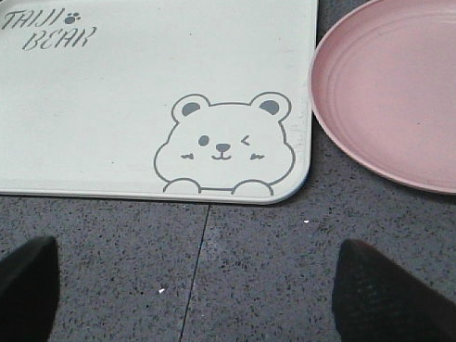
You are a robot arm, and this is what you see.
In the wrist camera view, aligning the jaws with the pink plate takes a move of 167 millimeters to the right and 0 millimeters up.
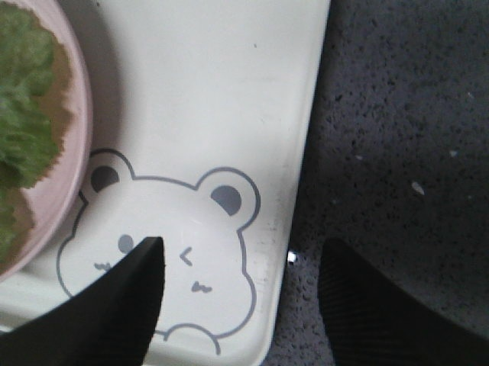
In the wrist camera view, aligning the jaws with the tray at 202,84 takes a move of 21 millimeters to the left and 42 millimeters up.
